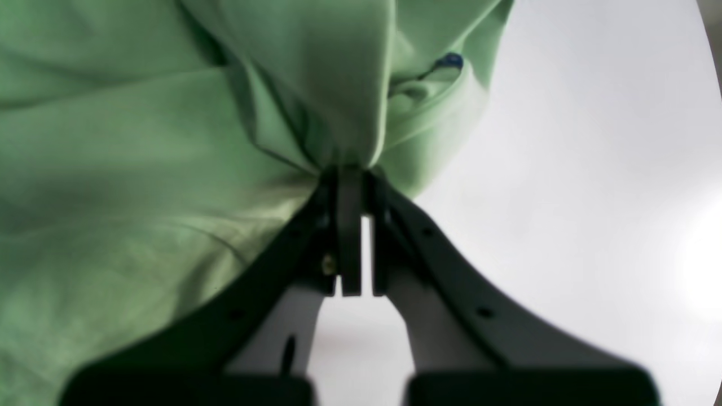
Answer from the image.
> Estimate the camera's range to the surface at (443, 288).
The estimated depth of the surface at (443, 288) from the camera is 65 mm.
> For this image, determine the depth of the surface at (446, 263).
Measured from the camera, the surface at (446, 263) is 72 mm away.
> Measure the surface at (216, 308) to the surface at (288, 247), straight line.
The estimated distance from the surface at (288, 247) to the surface at (216, 308) is 23 mm.
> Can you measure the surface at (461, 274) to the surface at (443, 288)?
Going straight from the surface at (461, 274) to the surface at (443, 288) covers 7 mm.
